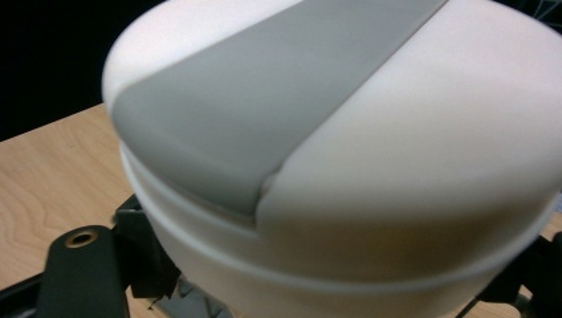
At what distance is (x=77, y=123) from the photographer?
0.45 meters

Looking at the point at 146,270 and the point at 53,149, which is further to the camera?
the point at 53,149

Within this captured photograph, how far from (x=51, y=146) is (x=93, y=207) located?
15.9 centimetres

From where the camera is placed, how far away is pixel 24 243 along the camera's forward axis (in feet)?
0.96

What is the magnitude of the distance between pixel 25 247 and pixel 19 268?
0.076 feet

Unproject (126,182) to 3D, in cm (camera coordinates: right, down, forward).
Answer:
(-18.8, 2.9, 35.1)

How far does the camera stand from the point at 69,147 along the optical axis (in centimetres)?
40.1

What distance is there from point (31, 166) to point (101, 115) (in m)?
0.13

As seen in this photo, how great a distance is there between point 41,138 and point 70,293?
47.8 cm

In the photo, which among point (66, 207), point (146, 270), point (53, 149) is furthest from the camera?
point (53, 149)

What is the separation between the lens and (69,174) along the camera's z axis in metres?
0.36

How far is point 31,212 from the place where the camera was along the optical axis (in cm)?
31.7

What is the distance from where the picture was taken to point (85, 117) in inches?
18.30

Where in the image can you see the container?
(345, 153)

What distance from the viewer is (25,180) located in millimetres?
352

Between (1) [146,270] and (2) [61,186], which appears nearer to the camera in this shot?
(1) [146,270]

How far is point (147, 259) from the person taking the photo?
75mm

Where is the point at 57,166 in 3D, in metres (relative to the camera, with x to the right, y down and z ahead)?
(-0.290, 0.010, 0.372)
